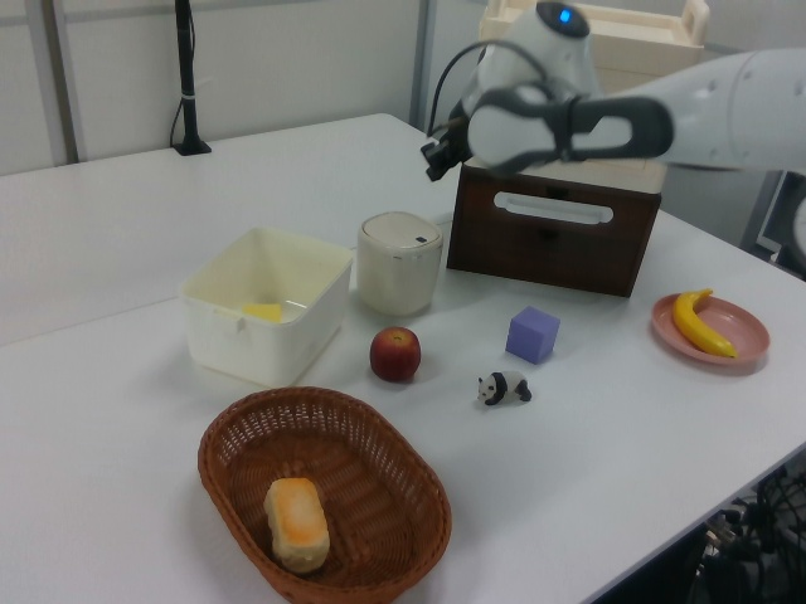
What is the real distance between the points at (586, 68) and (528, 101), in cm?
10.6
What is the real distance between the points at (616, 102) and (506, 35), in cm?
22.6
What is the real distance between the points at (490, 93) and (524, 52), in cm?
8.0
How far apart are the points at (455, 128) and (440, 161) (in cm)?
9.0
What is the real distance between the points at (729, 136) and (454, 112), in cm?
43.1
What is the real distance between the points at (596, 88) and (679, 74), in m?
0.171
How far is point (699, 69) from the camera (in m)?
0.717
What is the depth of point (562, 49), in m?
0.870
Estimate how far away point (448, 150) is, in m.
1.076
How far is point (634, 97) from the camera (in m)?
0.732
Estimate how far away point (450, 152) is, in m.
1.089
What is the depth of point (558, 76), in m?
0.891
